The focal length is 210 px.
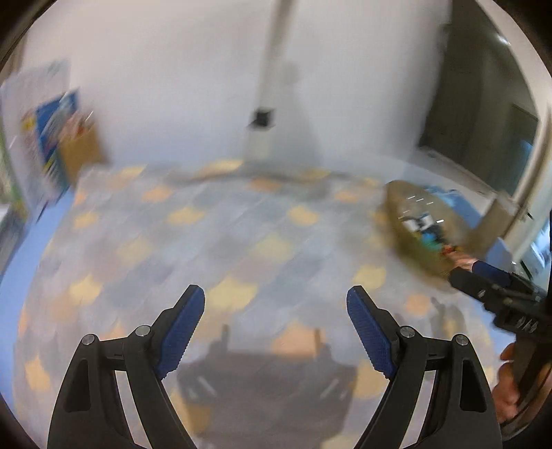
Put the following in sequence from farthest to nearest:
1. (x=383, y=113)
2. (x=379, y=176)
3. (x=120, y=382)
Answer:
(x=379, y=176), (x=383, y=113), (x=120, y=382)

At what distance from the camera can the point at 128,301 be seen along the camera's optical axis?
18.3cm

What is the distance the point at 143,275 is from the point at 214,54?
15.08 inches

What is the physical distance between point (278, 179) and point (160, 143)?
26.4 centimetres

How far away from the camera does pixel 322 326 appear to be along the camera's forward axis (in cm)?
20.9

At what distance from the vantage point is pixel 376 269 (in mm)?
285

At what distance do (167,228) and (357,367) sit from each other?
0.30m

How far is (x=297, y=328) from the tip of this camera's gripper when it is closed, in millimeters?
103

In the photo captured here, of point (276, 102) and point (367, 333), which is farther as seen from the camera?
point (276, 102)

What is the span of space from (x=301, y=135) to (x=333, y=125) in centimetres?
7.7

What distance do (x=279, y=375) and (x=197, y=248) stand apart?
0.590 feet

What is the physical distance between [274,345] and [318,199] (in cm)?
28.4

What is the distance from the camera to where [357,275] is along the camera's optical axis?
0.891ft

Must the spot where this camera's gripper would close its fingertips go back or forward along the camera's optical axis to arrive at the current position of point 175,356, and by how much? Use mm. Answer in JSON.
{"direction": "back", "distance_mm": 62}

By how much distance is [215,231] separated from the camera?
28.4 centimetres

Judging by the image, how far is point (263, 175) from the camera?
0.37m

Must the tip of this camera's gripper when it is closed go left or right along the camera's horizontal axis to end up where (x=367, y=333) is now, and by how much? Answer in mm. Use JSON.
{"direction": "right", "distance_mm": 43}

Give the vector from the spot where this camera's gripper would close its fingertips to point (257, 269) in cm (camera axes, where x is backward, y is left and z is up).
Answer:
(-12.4, 1.9, -1.2)

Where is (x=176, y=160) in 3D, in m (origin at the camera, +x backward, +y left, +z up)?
(-0.409, 0.210, 0.151)

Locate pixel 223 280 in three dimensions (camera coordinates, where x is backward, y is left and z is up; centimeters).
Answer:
(-23.3, 5.7, -5.7)

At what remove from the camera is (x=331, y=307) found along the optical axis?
0.753ft

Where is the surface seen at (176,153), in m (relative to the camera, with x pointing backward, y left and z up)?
(-0.398, 0.206, 0.165)

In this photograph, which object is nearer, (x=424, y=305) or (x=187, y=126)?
(x=424, y=305)

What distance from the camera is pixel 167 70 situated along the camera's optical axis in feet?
0.91

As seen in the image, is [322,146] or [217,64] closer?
[217,64]

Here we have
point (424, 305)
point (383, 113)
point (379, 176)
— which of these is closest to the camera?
point (424, 305)

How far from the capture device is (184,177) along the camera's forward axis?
13.52 inches
